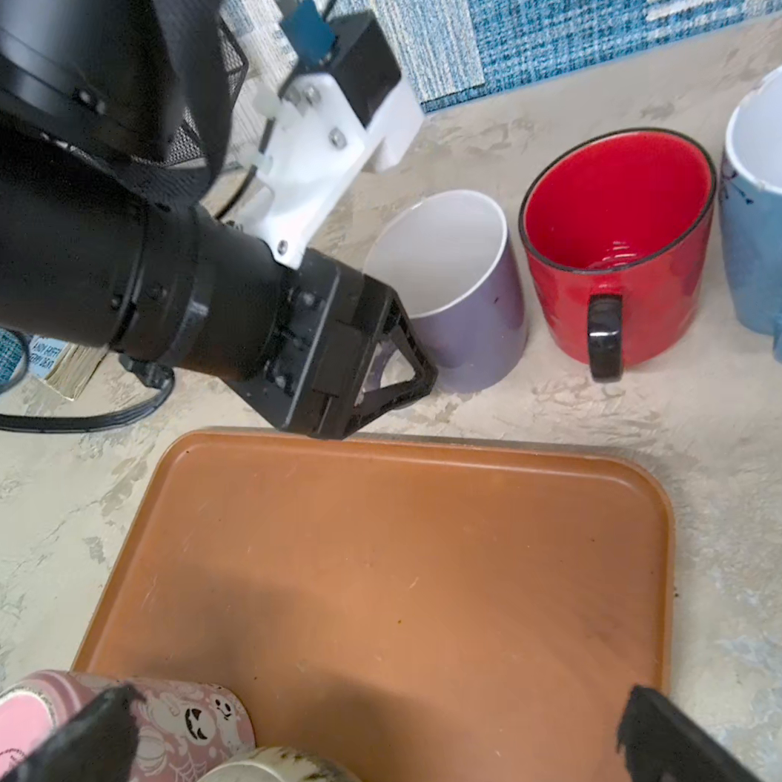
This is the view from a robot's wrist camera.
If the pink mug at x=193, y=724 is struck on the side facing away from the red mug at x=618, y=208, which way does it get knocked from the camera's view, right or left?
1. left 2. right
2
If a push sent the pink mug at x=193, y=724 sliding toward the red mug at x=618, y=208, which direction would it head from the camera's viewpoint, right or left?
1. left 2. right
2
